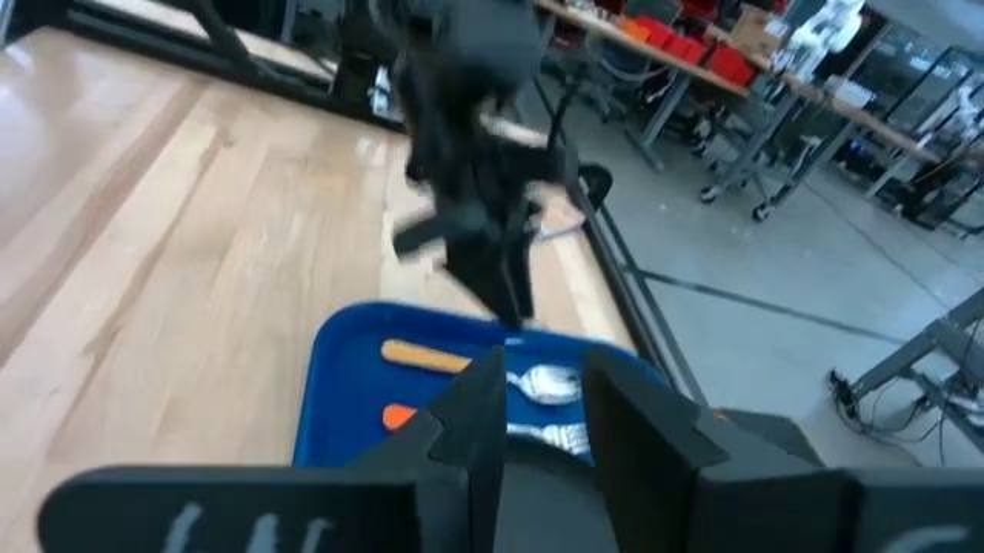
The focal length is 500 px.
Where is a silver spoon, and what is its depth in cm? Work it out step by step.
Pixel: (548, 383)
Edges: (543, 364), (543, 404)
Span in pixels = 404 - 364 = 40 px
Physical span: about 3.8 cm
Distance = focal length * physical span / span in pixels = 500 * 3.8 / 40 = 47.5 cm
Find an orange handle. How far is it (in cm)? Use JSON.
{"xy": [402, 352], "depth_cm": 43.2}
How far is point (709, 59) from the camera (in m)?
3.42
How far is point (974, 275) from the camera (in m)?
4.97
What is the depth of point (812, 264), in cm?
352.1
